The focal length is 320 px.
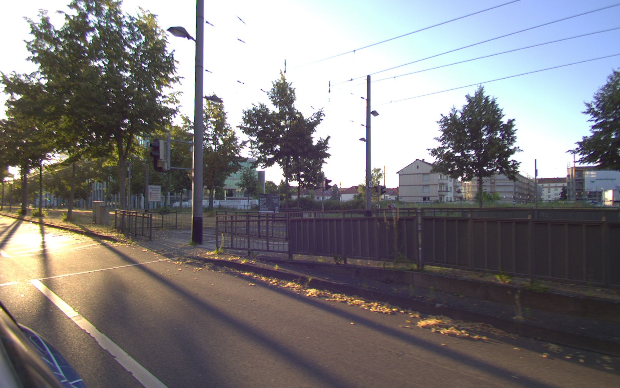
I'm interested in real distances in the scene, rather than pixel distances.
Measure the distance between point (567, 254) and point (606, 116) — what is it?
77.8 feet

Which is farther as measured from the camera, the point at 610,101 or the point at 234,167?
the point at 234,167

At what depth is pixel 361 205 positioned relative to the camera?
4542cm

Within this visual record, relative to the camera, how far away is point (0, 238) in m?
14.0

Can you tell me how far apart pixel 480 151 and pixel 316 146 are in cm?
1288

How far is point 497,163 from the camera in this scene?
25.9m

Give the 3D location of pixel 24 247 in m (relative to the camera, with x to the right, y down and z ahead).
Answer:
(-9.69, 1.81, 11.11)

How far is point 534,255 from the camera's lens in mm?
3984

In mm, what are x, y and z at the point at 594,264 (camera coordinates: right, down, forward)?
(3274, 778, 3639)

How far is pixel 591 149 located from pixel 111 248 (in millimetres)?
26847

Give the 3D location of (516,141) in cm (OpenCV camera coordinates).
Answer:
(1638, -383, 2492)

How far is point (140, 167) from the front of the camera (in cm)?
4408

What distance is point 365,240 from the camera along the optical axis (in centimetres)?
564

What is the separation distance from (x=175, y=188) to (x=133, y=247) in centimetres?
4938

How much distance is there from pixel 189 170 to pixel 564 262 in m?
9.63

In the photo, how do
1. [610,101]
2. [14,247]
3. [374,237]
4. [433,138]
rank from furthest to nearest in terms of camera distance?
[433,138]
[610,101]
[14,247]
[374,237]

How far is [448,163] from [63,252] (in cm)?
2783

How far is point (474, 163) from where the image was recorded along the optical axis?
86.4ft

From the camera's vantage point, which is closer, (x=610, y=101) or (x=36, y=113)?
(x=36, y=113)

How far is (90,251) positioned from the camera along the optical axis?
389 inches

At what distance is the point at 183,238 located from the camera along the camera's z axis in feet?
41.2

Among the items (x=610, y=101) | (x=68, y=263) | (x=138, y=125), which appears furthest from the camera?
(x=610, y=101)

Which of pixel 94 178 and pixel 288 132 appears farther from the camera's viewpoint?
pixel 94 178
